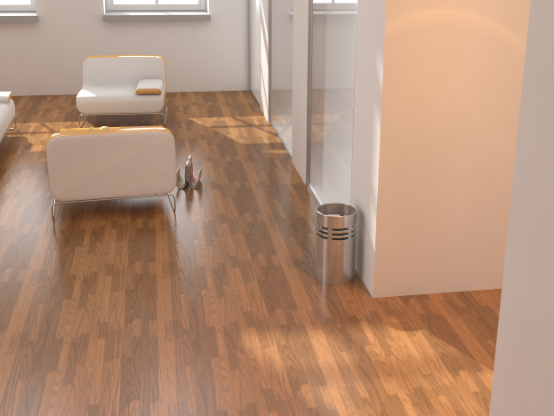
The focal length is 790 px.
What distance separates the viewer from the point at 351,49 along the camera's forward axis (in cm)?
496

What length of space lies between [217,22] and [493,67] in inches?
248

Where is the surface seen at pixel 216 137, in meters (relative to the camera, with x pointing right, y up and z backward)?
(-0.62, 0.73, -8.17)

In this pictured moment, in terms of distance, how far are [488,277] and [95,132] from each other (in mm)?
2930

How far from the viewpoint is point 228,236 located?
18.4 feet

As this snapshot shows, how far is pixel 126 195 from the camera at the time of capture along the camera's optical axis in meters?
5.89

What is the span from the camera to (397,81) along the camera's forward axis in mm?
4265

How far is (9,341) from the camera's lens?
13.9 ft

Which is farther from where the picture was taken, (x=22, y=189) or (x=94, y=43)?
(x=94, y=43)

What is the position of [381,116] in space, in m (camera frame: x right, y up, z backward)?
(0.58, 0.50, -4.32)

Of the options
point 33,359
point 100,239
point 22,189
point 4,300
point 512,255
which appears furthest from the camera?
point 22,189

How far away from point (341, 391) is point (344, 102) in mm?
2152

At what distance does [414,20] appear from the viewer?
4.17 m

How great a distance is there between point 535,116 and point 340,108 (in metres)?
2.89

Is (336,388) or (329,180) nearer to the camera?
(336,388)

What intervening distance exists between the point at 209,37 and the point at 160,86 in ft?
6.17

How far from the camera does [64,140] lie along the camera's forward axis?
564 centimetres

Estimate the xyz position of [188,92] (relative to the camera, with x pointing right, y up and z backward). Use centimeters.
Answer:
(-116, 150, -1027)

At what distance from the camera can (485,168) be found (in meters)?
4.52

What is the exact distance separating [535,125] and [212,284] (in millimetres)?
2748

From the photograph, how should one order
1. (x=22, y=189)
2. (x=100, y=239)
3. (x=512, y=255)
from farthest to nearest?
1. (x=22, y=189)
2. (x=100, y=239)
3. (x=512, y=255)

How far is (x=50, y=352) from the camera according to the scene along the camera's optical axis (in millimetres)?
4120
